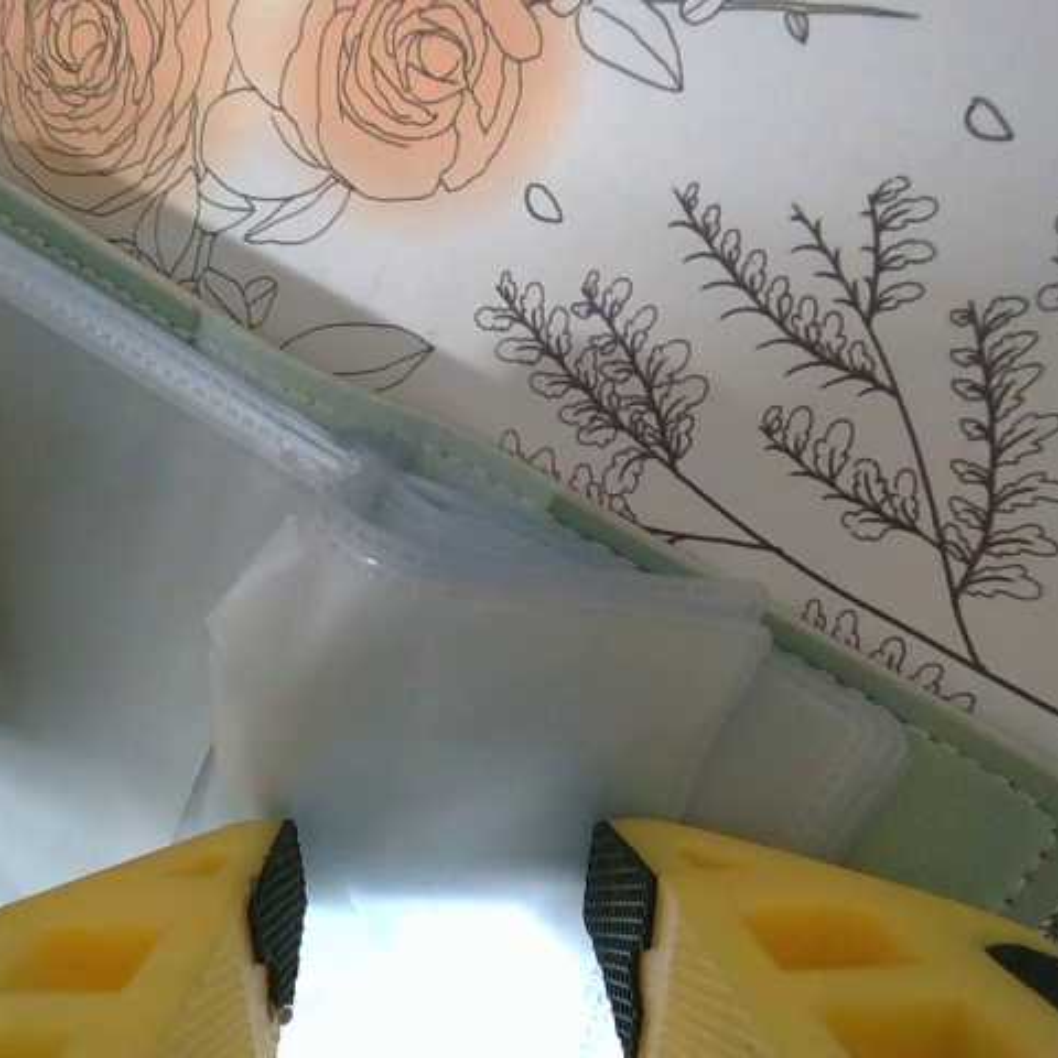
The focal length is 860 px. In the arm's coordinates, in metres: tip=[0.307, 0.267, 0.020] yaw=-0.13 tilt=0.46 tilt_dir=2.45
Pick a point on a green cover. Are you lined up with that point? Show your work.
Green cover: at (984, 827)
Going straight down, the gripper lands at: (456, 856)
Offset right in the image ≈ 0.050 m
Offset up in the image ≈ 0.010 m
Image right, in the arm's axes = (cos(yaw), sin(yaw)) = (cos(-0.13), sin(-0.13)) = (0.992, -0.130)
Image up, in the arm's axes = (-sin(yaw), cos(yaw)) = (0.130, 0.992)
Move = offset right × image right + offset up × image up = 0.050 × (0.992, -0.130) + 0.010 × (0.130, 0.992) = (0.051, 0.003) m
Goal = tip + move = (0.307, 0.267) + (0.051, 0.003) = (0.358, 0.270) m
Distance to move = √(0.051² + 0.003²) = 0.051 m
Lined up (within 0.02 m)? 0.051 ≥ 0.02, so no
